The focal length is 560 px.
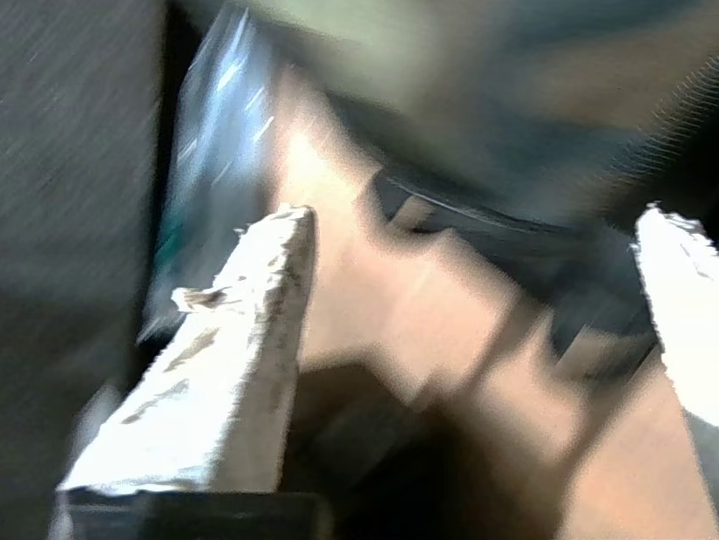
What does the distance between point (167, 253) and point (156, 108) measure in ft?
0.62

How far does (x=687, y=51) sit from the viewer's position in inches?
6.81

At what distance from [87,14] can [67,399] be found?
50.2 centimetres

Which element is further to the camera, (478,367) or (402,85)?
(478,367)

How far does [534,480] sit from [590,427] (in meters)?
0.08

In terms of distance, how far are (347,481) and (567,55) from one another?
354mm

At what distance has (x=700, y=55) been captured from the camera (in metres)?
0.17

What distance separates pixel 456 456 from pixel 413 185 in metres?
0.29

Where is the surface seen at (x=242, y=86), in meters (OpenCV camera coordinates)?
(-0.138, -0.220, 0.695)

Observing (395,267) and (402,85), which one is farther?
(395,267)

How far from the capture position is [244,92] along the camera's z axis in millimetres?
694

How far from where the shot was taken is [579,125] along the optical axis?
0.685 feet

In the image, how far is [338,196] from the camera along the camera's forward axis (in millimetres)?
616

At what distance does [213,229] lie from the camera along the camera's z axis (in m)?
0.74

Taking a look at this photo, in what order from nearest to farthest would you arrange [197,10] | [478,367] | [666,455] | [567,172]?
1. [567,172]
2. [666,455]
3. [478,367]
4. [197,10]

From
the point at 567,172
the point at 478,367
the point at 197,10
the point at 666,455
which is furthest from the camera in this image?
the point at 197,10

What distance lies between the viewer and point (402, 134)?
29.7 centimetres

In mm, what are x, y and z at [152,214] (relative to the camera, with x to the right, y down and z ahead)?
(-264, -72, 768)

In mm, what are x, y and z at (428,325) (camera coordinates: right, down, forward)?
(65, 52, 523)

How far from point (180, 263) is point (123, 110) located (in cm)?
20.3

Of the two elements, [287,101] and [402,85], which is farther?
[287,101]

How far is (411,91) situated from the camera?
0.28m

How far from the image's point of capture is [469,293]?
0.48 m
